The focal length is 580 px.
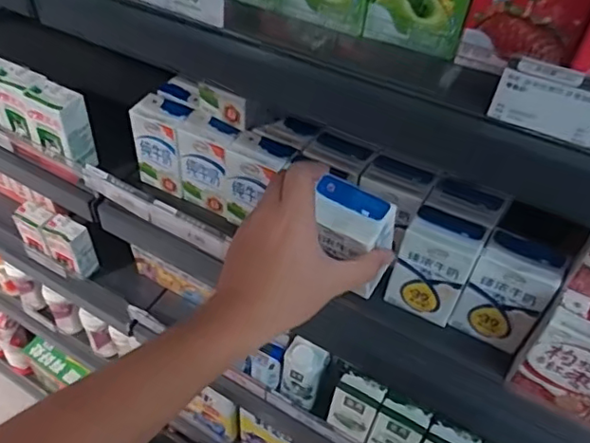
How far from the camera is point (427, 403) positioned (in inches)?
31.46

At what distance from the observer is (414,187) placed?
579 mm

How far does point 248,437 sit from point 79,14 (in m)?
0.759

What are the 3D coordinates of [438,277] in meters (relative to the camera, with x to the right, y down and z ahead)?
(0.128, 0.053, 0.552)

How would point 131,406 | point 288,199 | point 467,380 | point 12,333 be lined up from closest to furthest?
point 131,406 < point 288,199 < point 467,380 < point 12,333

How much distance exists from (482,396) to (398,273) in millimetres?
279

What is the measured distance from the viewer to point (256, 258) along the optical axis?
40.3 cm

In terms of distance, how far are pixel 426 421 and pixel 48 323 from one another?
0.858 metres

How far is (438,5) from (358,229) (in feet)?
0.512

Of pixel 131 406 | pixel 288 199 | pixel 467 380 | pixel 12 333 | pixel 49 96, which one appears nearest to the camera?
pixel 131 406

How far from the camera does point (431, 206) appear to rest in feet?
1.828

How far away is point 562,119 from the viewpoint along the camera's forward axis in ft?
1.154

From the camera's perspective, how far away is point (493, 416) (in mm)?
749

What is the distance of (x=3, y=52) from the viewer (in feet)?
3.246

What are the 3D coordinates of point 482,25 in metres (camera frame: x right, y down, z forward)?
(0.113, -0.120, 0.393)

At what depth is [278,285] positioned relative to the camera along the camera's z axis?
1.331ft

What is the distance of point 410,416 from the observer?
2.198ft

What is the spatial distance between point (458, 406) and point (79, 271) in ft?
1.959

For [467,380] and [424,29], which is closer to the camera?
[424,29]

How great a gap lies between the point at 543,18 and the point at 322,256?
195 mm

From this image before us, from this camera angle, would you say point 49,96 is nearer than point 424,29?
No

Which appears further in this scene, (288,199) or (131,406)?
(288,199)

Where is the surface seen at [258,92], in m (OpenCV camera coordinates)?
(-0.062, -0.200, 0.928)
